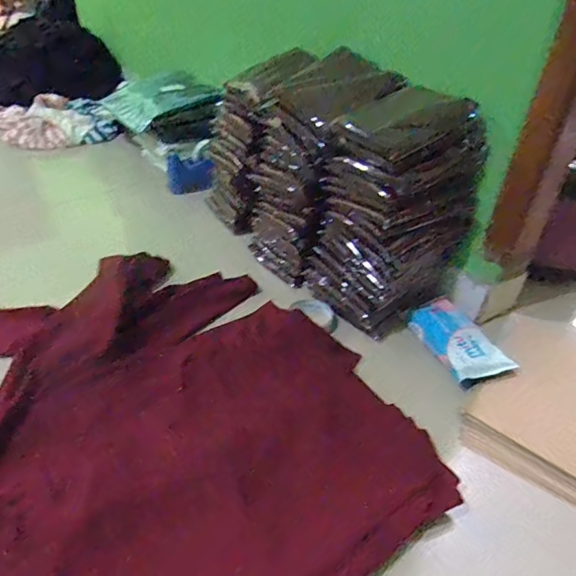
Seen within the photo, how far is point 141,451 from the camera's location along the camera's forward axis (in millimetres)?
609

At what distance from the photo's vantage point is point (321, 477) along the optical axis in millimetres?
608

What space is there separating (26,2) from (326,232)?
2239mm

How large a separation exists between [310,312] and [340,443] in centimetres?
28.1

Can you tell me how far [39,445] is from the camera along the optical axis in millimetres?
602

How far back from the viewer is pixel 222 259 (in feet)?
3.21

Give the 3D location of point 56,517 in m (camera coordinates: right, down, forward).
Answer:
(-0.268, 0.265, 0.545)

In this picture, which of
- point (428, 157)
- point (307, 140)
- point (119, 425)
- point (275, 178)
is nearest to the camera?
point (119, 425)

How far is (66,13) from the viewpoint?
7.336ft

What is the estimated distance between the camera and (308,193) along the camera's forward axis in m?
0.86

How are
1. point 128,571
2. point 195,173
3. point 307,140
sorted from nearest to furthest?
point 128,571, point 307,140, point 195,173

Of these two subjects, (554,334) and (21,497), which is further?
(554,334)

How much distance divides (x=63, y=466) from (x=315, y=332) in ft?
1.32

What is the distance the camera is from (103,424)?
626 mm

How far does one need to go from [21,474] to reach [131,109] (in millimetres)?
1075

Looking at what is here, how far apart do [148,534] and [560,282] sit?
942 mm

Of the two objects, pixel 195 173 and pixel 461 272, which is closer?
pixel 461 272

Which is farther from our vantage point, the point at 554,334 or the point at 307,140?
the point at 554,334

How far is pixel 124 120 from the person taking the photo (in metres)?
1.30

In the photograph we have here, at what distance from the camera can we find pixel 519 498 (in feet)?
1.99

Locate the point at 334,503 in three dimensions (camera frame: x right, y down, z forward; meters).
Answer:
(0.058, 0.268, 0.586)

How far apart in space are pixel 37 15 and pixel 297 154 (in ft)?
6.88

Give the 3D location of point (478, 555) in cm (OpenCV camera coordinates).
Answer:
(22.8, 32.1, 56.5)
